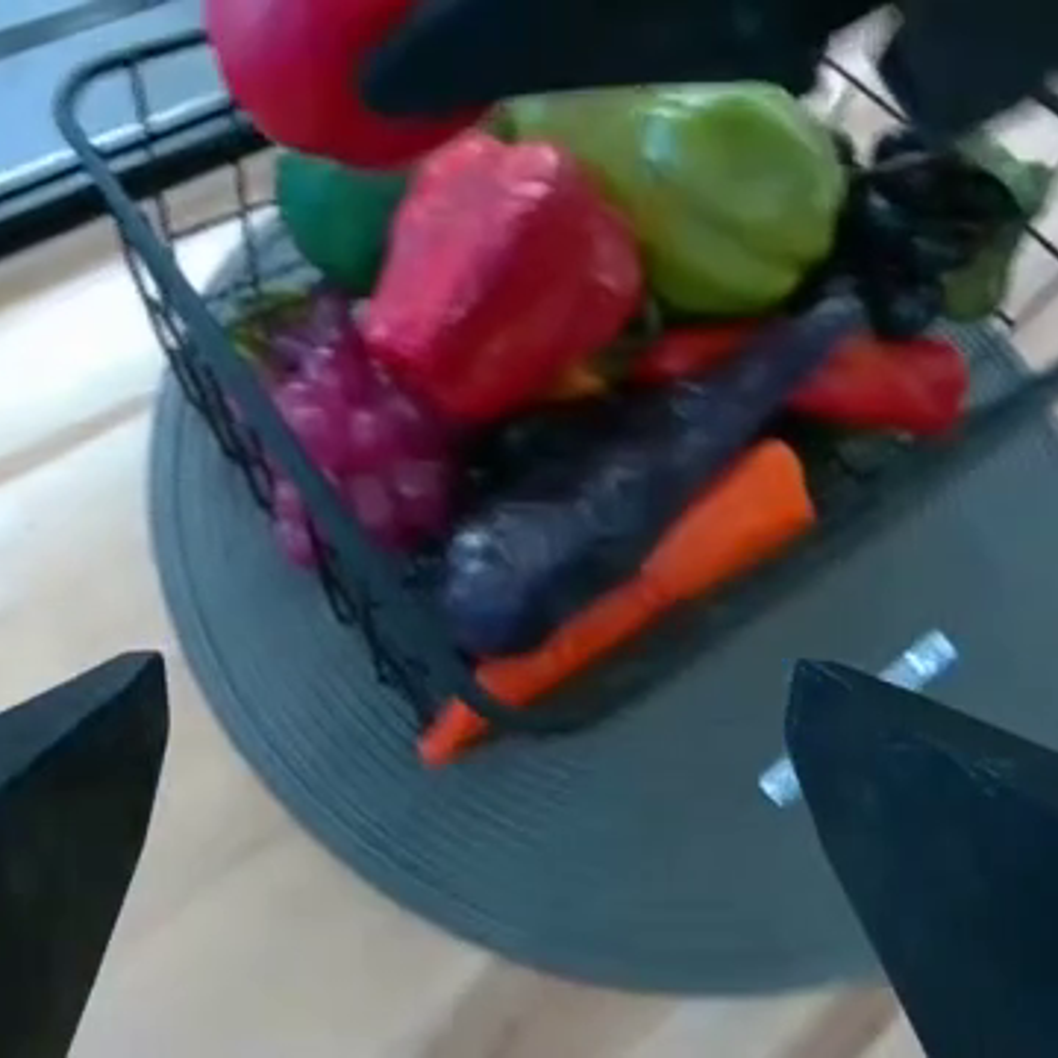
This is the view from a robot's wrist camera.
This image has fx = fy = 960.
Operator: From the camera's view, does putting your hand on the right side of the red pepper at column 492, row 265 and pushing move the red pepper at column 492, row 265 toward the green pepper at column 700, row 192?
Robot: no
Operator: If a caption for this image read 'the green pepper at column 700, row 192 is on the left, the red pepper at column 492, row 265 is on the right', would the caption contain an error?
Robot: yes
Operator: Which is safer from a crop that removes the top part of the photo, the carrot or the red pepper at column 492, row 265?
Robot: the carrot
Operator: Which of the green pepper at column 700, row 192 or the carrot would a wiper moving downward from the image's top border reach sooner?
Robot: the green pepper
